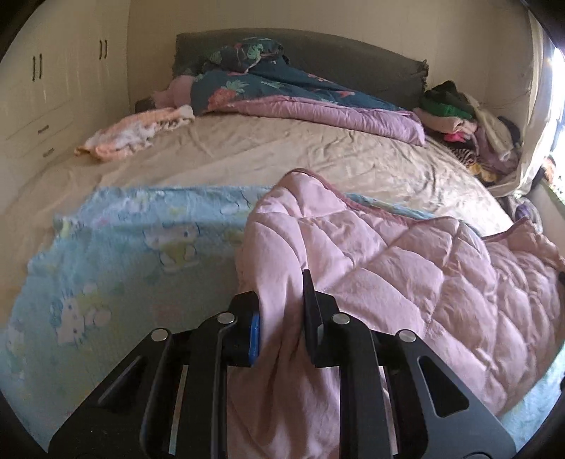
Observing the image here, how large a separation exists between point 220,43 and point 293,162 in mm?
1526

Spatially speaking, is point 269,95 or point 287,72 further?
point 287,72

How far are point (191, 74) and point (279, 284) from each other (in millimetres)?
1441

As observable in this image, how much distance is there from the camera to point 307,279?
109mm

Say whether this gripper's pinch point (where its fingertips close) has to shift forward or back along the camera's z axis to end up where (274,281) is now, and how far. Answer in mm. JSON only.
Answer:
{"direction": "back", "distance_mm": 32}

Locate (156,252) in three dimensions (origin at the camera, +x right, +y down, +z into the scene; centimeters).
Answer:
(-17.8, 3.9, 26.8)

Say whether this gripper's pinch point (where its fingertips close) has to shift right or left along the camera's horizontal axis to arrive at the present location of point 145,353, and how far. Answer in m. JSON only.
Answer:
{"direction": "left", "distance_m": 0.045}

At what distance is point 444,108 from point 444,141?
0.272 meters

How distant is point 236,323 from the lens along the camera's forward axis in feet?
0.245

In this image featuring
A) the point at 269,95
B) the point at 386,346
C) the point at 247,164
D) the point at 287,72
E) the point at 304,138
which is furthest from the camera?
the point at 287,72

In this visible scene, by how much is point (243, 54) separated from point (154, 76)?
54.82 inches

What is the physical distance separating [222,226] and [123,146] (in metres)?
0.569

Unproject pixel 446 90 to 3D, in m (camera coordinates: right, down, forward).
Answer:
(1.346, -1.095, 1.133)

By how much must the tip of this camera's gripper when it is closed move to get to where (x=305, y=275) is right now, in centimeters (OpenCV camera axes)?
(1.3, -0.8, -1.7)

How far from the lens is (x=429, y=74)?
130.3 cm

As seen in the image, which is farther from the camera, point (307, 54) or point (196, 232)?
point (307, 54)

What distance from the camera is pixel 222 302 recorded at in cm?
23.0

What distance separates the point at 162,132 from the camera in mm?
704

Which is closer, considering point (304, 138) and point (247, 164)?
point (247, 164)

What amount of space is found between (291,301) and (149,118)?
936 millimetres

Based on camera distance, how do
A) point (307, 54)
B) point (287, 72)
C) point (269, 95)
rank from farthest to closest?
point (307, 54)
point (287, 72)
point (269, 95)

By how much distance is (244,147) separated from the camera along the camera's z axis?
1.970 feet

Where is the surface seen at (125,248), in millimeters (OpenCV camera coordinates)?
(-233, 36, 262)

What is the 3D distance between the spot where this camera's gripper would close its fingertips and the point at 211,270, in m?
0.160

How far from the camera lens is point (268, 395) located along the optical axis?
3.10 inches

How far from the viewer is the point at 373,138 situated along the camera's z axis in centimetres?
84.7

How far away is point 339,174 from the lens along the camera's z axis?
0.520 meters
